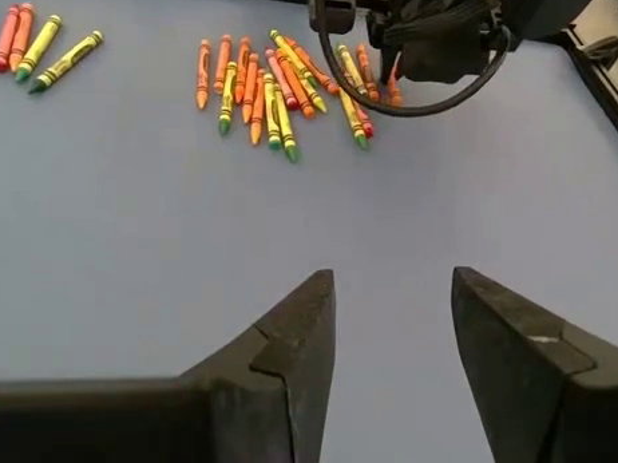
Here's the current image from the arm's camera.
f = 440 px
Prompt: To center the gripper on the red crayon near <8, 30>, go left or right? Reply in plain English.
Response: The answer is left.

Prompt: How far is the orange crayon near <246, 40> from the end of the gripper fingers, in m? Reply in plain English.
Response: Roughly 0.374 meters.

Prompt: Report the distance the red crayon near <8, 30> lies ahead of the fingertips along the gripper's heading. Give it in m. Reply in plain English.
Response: About 0.288 meters, forward only.

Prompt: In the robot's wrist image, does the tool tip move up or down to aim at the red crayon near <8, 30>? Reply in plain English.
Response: Up, in its own frame.

